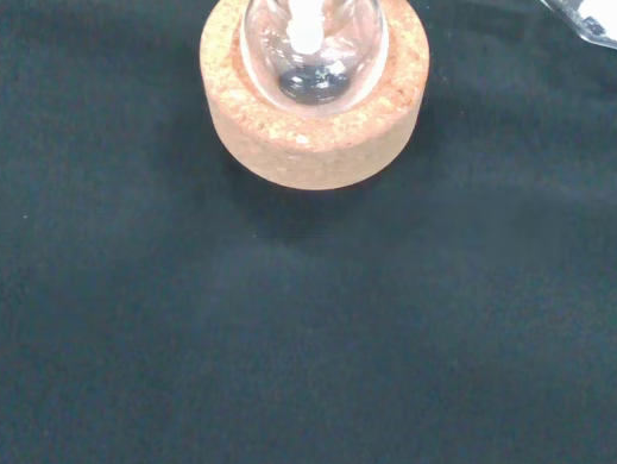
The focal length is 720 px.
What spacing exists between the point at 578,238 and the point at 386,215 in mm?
68

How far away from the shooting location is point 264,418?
22.8 cm

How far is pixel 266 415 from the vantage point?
8.98 inches

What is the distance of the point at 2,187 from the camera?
0.851 feet

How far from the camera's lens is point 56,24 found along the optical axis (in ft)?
0.948

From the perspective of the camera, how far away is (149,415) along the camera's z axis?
0.747 ft

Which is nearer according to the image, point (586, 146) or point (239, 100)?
point (239, 100)

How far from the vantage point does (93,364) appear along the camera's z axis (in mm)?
234

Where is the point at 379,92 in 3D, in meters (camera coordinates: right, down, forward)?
(0.024, -0.047, 0.243)

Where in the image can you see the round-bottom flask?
[313, 51]

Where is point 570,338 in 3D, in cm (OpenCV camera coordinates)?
(8.7, 3.6, 24.0)

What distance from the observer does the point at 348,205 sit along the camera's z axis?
25.9 centimetres

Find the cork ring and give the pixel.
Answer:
(314, 140)

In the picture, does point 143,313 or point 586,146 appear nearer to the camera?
point 143,313

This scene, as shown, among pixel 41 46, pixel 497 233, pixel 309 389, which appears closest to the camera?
pixel 309 389

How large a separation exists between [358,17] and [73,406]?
152 mm

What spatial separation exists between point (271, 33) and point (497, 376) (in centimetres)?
13.4

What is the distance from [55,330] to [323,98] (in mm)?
116

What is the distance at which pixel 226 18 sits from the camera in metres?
0.254
